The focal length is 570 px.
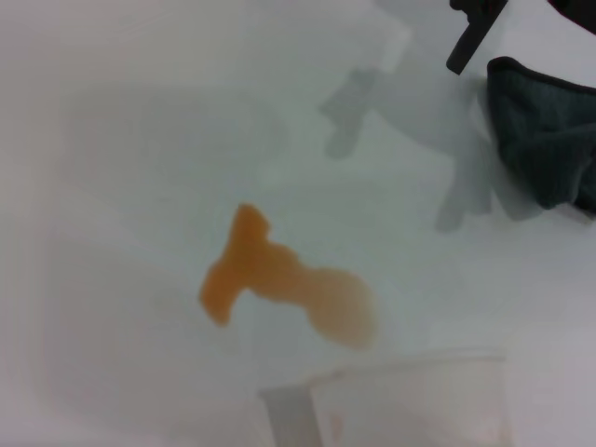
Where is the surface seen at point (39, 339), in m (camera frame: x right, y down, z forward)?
(-0.094, 0.042, 0.214)

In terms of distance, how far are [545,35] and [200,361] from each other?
1.150ft

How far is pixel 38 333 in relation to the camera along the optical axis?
0.214 m

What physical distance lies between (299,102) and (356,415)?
0.550 feet

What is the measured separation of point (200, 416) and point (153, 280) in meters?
0.059

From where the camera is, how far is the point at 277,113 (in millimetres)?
305

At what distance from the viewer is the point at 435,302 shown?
273 mm

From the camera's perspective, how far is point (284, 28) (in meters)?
0.340

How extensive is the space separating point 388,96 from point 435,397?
17.6 cm

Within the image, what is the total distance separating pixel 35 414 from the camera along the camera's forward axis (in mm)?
201

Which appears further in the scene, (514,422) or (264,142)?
(264,142)

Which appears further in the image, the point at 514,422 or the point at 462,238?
the point at 462,238

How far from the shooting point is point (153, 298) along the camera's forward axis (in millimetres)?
234

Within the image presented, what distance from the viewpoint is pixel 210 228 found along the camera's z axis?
25.8 cm

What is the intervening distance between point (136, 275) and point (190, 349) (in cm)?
3.9

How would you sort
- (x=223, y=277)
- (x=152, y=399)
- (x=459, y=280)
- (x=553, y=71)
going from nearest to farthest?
1. (x=152, y=399)
2. (x=223, y=277)
3. (x=459, y=280)
4. (x=553, y=71)

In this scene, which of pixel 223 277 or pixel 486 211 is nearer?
pixel 223 277

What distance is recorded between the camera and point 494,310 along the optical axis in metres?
0.281

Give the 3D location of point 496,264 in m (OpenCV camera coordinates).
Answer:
(0.106, 0.020, 0.296)

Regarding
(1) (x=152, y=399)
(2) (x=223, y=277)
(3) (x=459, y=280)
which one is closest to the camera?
(1) (x=152, y=399)

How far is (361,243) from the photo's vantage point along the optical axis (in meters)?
0.278

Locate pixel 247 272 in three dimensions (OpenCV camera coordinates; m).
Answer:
(-0.020, 0.021, 0.252)

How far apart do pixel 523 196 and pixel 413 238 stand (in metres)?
0.084
